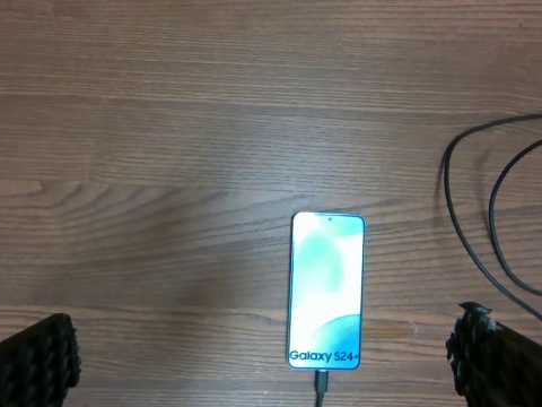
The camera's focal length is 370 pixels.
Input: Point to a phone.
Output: <326, 291>
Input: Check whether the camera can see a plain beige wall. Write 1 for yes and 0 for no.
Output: 0
